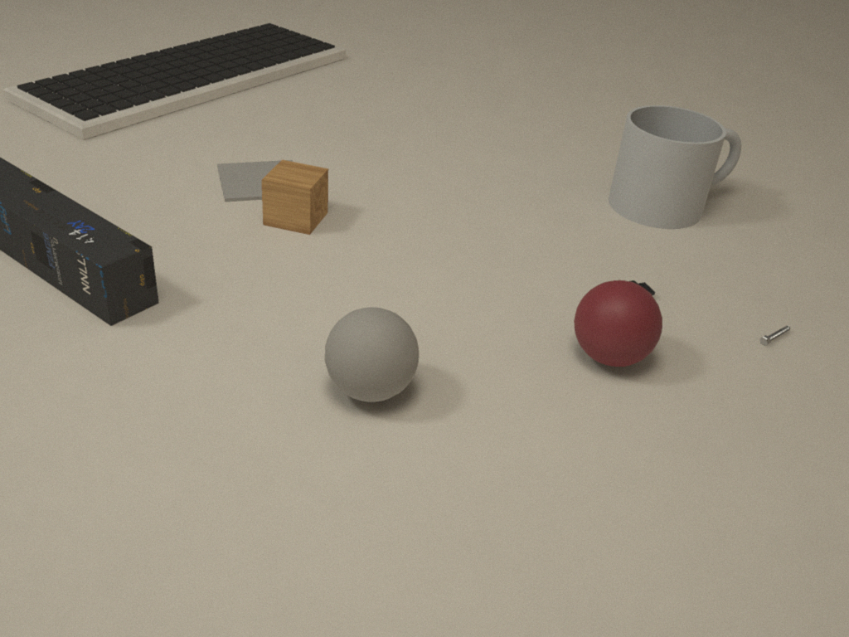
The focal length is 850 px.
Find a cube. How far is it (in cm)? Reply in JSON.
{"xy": [295, 196], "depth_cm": 66.1}
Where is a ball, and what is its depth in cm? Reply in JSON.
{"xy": [371, 354], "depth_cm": 48.2}
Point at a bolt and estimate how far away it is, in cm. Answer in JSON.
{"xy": [773, 335], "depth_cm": 60.3}
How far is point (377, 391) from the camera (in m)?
0.491
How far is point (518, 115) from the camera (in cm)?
92.0
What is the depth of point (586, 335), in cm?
54.4
